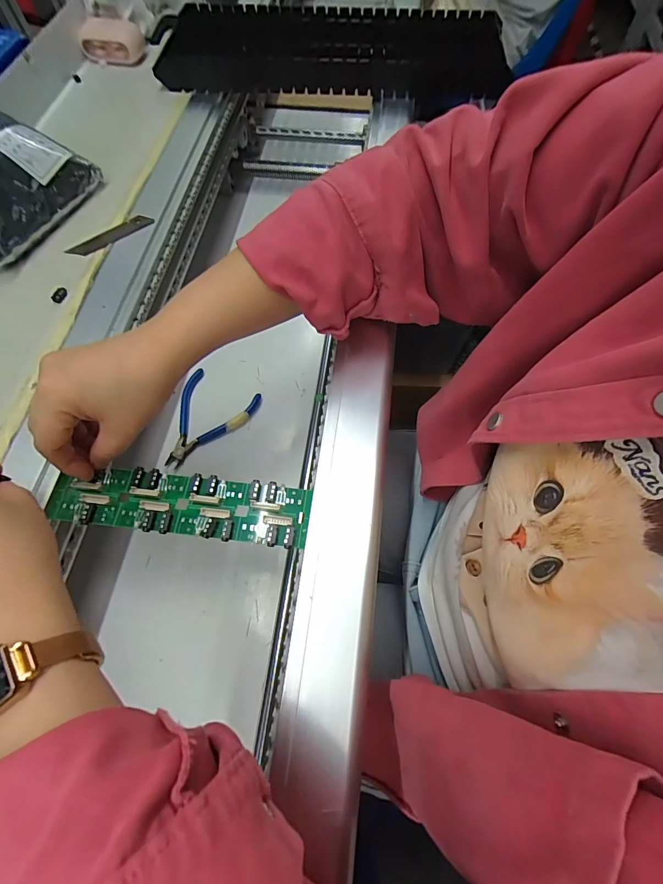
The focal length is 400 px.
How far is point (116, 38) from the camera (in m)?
0.471
